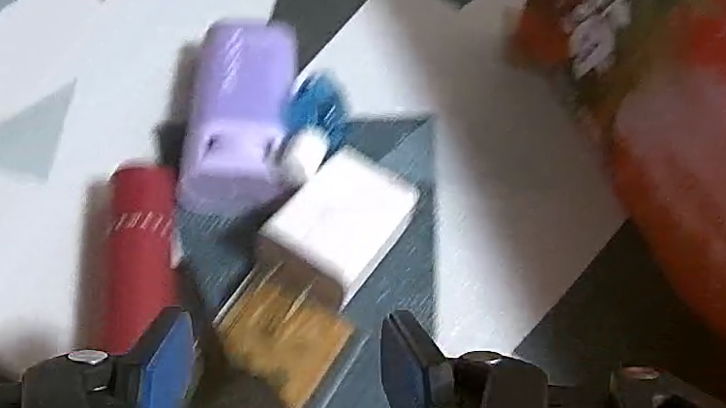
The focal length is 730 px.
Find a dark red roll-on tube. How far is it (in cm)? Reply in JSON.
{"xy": [137, 258], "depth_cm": 22.9}
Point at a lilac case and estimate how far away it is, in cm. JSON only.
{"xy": [228, 170], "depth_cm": 25.3}
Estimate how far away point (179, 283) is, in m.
0.245
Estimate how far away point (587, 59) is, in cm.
30.5
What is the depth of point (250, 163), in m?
0.255
